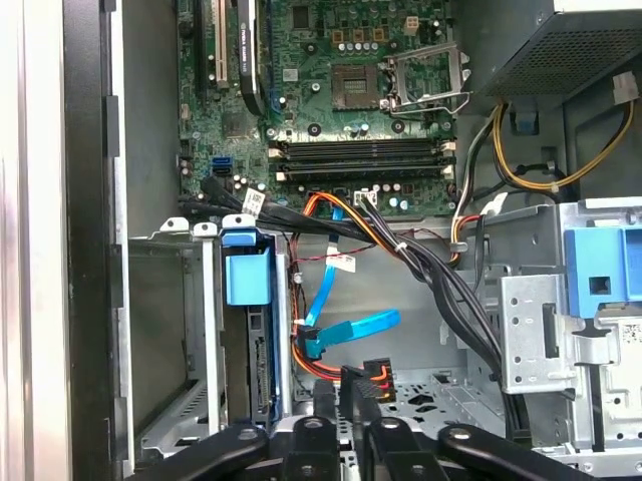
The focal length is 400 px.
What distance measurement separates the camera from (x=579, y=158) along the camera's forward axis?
0.35m

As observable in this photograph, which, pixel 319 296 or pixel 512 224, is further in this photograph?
pixel 319 296

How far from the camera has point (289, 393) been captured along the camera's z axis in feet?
0.72

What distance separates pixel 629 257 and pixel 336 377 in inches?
6.96

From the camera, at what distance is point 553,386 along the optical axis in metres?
0.20

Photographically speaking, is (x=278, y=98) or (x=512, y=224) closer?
(x=512, y=224)

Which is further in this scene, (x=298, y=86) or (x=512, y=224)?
(x=298, y=86)

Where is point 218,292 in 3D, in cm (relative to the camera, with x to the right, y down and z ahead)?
(-5.5, 2.6, 21.6)

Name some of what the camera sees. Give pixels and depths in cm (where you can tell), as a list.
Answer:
- connector (376, 368): 22.1 cm
- blue data cable (346, 331)
- disk (259, 373): 21.3 cm

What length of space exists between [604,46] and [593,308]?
17.4cm

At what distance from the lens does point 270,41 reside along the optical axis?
0.34 metres

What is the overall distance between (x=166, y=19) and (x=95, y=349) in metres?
0.28

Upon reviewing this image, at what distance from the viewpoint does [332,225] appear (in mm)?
291

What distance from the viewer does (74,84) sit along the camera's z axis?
19.5 centimetres

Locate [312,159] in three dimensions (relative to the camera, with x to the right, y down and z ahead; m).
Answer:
(-0.005, -0.074, 0.346)

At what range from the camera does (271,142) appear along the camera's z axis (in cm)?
33.2

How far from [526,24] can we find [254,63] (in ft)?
0.59

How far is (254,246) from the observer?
0.706ft
